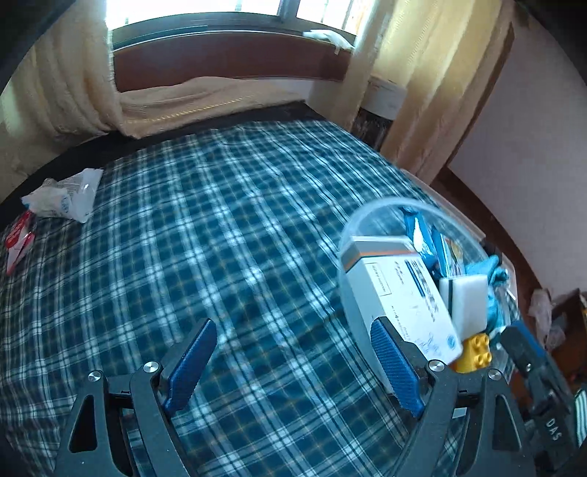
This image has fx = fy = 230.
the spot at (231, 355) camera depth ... 141 mm
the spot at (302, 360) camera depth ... 149 mm
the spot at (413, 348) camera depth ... 79 mm
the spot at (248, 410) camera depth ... 123 mm
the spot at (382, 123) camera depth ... 488 mm
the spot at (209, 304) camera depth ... 158 mm
